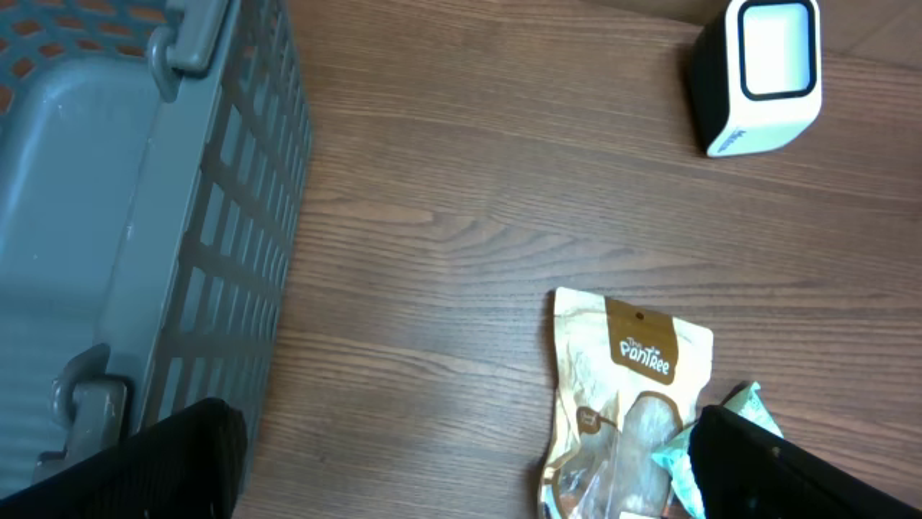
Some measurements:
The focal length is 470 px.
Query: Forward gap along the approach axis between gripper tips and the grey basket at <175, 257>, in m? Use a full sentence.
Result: The grey basket at <175, 257> lies ahead of the gripper tips, along the gripper axis, by 0.065 meters.
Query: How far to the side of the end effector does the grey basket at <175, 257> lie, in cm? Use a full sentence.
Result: To be in line with the grey basket at <175, 257>, the fingertips should slide 9.3 centimeters left.
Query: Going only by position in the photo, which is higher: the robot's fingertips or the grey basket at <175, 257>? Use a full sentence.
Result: The grey basket at <175, 257> is higher in the photo.
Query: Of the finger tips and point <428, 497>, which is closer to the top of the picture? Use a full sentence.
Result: The finger tips are closer to the top edge than point <428, 497>.
